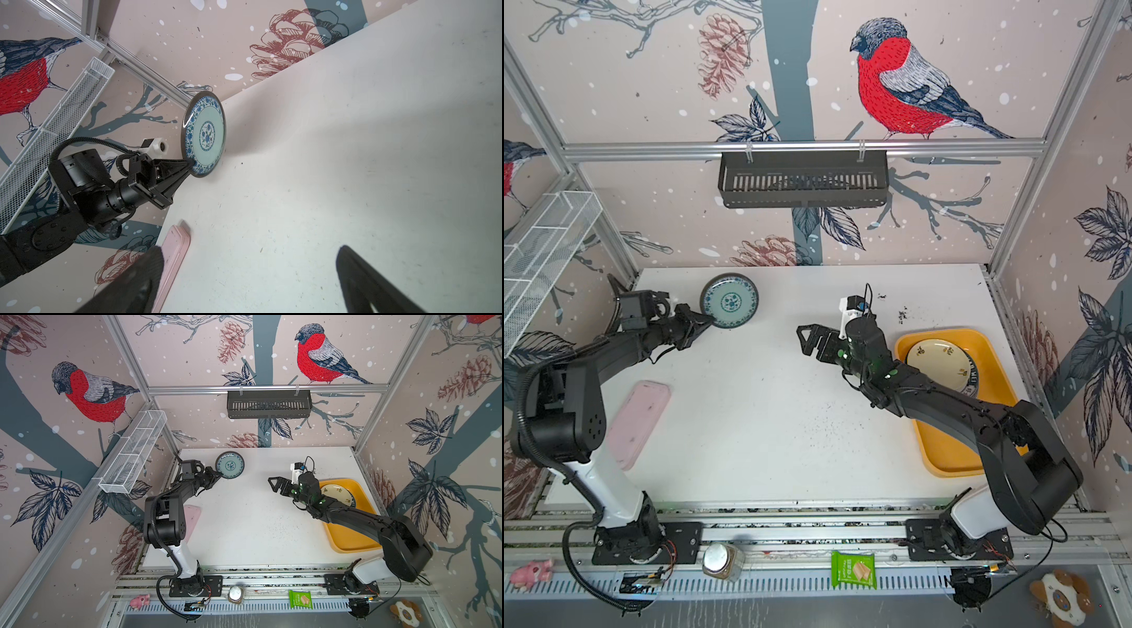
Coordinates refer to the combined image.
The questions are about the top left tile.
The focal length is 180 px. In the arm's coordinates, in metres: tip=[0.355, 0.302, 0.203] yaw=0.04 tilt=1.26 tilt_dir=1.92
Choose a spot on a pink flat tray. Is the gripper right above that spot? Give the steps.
Pink flat tray: at (174, 260)
Going straight down, the gripper lands at: (357, 278)
Error right in the image ≈ -0.384 m
Error up in the image ≈ 0.056 m
Image right, in the arm's axes = (cos(yaw), sin(yaw)) = (cos(0.04), sin(0.04)) = (0.999, 0.040)
Image up, in the arm's axes = (-sin(yaw), cos(yaw)) = (-0.040, 0.999)
Move = error right * image right + error up * image up = -0.384 * (0.999, 0.040) + 0.056 * (-0.040, 0.999) = (-0.386, 0.041) m
Goal = tip + move = (0.355, 0.302) + (-0.386, 0.041) = (-0.031, 0.343) m
Distance to move = sqrt((-0.386)^2 + 0.041^2) = 0.388 m
Lined up (within 0.02 m)? 0.388 >= 0.02, so no
